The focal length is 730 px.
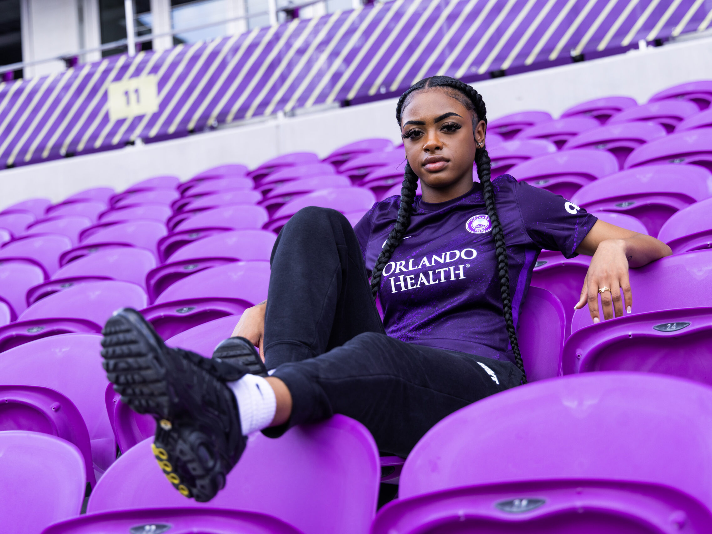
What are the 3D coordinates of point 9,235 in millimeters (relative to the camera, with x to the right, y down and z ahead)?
(-2184, -198, 4626)

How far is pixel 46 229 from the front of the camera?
4.64 meters

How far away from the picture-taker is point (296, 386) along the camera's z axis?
3.91 feet

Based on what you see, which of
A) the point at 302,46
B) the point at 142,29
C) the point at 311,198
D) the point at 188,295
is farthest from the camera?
the point at 142,29

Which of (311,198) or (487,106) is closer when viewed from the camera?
(311,198)

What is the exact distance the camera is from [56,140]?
7.58 metres

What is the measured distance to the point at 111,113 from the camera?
7368mm

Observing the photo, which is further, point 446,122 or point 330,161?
point 330,161

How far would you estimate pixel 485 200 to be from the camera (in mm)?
1919

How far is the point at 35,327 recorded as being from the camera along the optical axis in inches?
93.0

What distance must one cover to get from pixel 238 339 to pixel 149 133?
638 cm

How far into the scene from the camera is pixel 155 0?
1034 centimetres

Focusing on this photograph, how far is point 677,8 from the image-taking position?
5722 millimetres

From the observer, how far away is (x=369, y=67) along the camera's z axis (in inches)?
257

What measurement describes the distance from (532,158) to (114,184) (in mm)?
4663

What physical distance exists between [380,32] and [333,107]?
89 centimetres

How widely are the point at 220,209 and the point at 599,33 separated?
3793mm

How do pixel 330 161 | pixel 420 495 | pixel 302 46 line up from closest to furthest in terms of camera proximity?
pixel 420 495 < pixel 330 161 < pixel 302 46

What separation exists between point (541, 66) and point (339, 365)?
5433mm

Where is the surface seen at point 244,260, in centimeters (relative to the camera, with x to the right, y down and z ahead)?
(-38, -2, 251)

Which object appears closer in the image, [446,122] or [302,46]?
[446,122]

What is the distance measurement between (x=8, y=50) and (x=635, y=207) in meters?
12.3

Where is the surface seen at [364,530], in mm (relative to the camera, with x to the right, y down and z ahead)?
(12, 383, 1059)
